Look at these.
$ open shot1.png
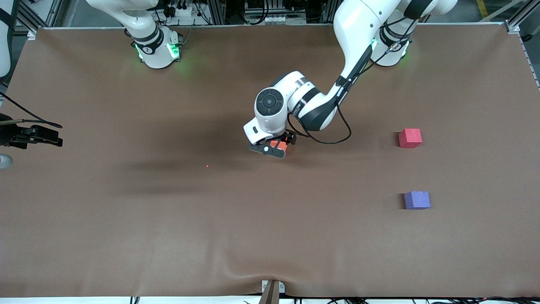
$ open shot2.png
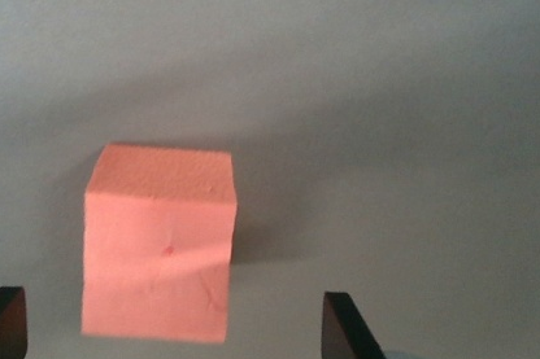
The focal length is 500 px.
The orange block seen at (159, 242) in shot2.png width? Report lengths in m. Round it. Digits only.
0.06
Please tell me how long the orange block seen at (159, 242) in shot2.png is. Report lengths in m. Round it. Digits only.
0.08
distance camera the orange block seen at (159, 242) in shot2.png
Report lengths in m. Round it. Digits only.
0.19
